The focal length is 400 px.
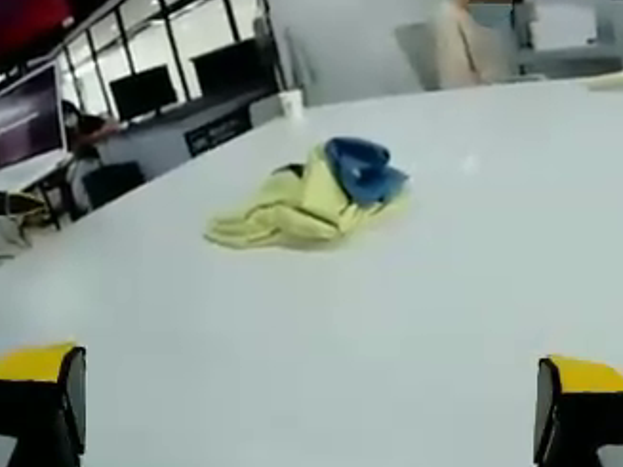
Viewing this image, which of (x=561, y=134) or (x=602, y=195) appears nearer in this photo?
(x=602, y=195)

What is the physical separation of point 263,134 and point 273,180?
0.603 metres

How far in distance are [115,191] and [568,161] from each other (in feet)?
9.601

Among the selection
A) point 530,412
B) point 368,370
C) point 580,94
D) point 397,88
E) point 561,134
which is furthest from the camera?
point 397,88

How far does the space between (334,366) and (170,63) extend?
16.366 feet

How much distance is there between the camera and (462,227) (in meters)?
0.401

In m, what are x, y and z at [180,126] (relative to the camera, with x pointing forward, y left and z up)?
(2.383, 0.828, 0.658)

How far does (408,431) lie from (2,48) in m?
1.066

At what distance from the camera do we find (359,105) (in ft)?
3.848

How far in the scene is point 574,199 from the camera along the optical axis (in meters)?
0.377

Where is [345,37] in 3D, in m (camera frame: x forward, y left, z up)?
(2.634, -0.257, 1.390)

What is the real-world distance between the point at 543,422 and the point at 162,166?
2.759 meters

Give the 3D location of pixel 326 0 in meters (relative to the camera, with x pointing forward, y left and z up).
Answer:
(2.550, -0.123, 1.654)

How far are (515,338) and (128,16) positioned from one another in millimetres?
5715

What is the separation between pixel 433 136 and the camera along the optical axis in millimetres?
705

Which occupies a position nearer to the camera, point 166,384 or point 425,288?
point 166,384

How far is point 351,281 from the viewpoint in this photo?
0.370m

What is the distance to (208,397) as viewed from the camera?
0.896 feet

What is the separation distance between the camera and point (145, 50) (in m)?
4.536

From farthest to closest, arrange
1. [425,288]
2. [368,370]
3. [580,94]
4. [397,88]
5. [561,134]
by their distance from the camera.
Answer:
[397,88] → [580,94] → [561,134] → [425,288] → [368,370]

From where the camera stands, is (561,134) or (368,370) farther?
(561,134)

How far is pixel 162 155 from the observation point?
253.0 centimetres

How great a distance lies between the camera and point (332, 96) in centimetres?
290.3
